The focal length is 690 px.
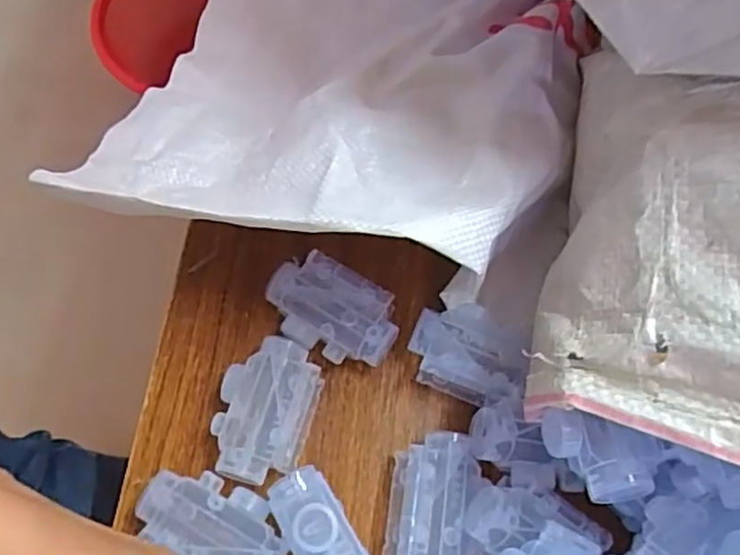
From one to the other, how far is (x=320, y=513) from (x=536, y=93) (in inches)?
8.78

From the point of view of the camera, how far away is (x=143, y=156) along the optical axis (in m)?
0.368

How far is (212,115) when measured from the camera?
16.14 inches

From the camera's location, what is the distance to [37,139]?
1301mm

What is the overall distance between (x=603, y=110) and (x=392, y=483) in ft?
0.674

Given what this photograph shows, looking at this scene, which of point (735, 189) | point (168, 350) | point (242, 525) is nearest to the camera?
point (735, 189)

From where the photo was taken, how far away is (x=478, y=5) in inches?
14.95

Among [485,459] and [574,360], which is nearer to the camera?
[574,360]

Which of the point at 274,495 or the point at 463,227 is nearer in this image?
the point at 463,227

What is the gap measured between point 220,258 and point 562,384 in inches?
8.24

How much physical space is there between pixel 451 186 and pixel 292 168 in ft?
0.249

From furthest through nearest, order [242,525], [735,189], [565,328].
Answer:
[242,525]
[565,328]
[735,189]

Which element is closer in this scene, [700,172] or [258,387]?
[700,172]

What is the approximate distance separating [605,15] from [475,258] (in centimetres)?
10.4

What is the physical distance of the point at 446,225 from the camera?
28.3 cm

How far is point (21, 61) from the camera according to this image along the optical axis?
1331 mm

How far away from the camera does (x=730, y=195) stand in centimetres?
24.5

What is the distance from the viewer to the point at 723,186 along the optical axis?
24.7cm

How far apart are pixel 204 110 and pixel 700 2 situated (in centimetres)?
28.1

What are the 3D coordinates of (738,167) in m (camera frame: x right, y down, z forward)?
(0.133, -0.040, 0.247)

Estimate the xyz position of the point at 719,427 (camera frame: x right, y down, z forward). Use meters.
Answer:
(0.118, 0.051, 0.231)

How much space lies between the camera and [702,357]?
240 mm

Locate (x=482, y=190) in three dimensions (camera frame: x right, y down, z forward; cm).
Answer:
(4.9, -3.8, 30.0)
